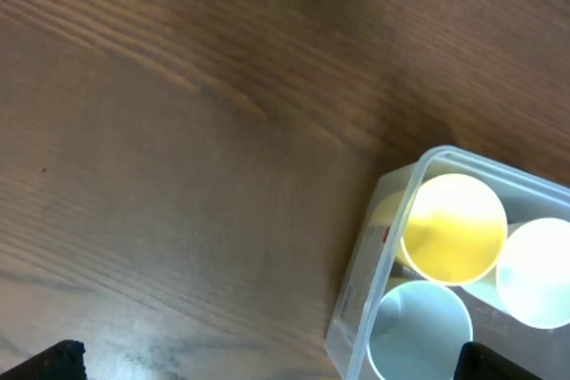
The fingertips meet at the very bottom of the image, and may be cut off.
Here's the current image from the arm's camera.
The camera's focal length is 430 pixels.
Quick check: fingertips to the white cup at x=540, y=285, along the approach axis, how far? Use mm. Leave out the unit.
169
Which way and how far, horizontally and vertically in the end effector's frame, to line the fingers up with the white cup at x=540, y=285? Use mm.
190 right / 99 down
